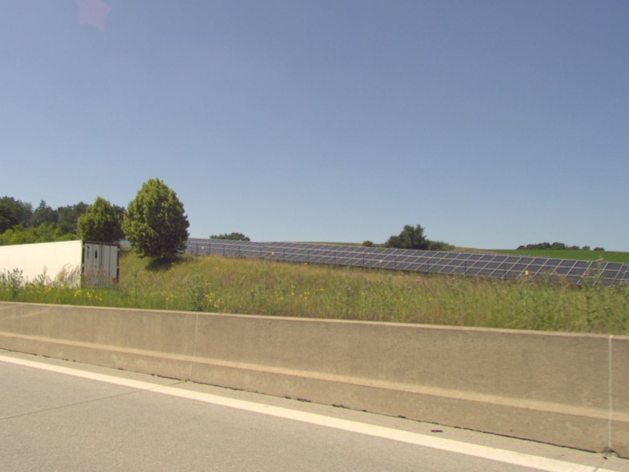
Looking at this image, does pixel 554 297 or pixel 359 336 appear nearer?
pixel 359 336

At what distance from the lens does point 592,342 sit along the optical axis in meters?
5.11

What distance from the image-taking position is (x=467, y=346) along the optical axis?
18.7 feet

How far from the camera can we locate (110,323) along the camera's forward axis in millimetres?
8925

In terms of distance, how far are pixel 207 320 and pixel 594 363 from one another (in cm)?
456

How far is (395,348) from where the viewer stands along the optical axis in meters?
6.06

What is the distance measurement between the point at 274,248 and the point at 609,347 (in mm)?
61061

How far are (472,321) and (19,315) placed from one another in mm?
8650

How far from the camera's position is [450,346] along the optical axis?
226 inches

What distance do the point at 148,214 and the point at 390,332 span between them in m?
47.0

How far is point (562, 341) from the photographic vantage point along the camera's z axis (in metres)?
5.22

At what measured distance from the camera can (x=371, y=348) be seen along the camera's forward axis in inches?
244

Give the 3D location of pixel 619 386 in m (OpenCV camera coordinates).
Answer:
(2.45, 1.19, 4.93)

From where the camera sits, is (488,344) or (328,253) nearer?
(488,344)

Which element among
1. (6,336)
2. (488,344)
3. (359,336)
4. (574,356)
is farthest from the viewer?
(6,336)

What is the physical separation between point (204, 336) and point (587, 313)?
4522 millimetres

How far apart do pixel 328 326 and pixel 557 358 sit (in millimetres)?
2368

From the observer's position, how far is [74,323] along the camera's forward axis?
371 inches

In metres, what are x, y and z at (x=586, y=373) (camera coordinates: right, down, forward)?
(2.26, 1.13, 5.06)

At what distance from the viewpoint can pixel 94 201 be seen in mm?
60028

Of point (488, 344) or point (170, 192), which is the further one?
point (170, 192)

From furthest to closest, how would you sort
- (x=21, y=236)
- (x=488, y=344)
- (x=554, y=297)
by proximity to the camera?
(x=21, y=236) > (x=554, y=297) > (x=488, y=344)

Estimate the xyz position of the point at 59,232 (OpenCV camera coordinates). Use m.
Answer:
(-29.56, -0.45, 63.56)
